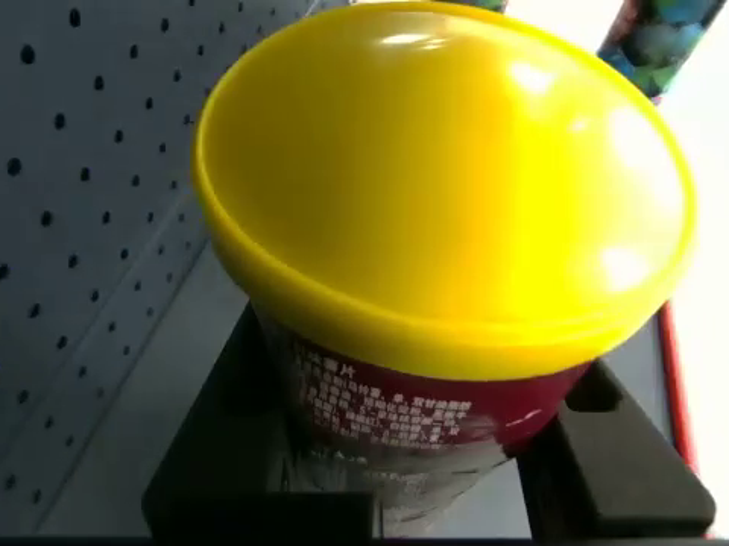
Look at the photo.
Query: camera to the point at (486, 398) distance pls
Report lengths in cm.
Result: About 6.0 cm
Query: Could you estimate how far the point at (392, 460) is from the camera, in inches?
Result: About 2.9 in
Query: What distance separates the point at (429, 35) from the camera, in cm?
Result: About 7.2 cm
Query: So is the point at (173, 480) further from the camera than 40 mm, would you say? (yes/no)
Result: Yes
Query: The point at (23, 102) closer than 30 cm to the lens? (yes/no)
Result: Yes
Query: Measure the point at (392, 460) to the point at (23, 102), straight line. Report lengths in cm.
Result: About 16.6 cm
